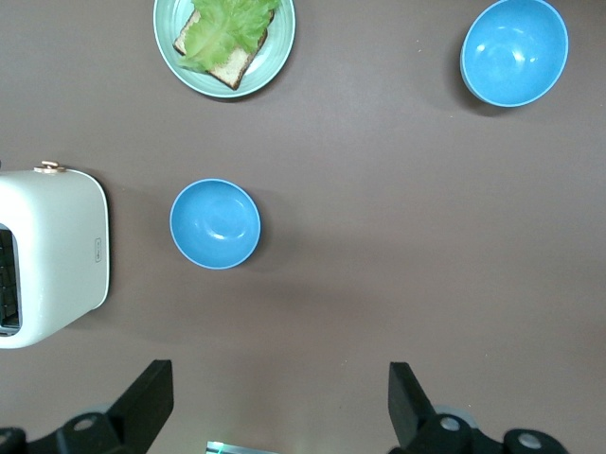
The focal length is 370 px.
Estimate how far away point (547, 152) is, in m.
0.545
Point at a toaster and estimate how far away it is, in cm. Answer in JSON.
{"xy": [53, 205], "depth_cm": 46.9}
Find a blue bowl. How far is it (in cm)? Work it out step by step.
Position in the image: (514, 52)
Opposite edges: (461, 53), (567, 53)
Apparent span = 567 - 461 = 106 px
Physical span ~ 13.3 cm
Depth = focal length * physical span / apparent span = 370 * 13.3 / 106 = 46.4 cm
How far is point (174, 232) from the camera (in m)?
0.545
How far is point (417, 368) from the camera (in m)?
0.628
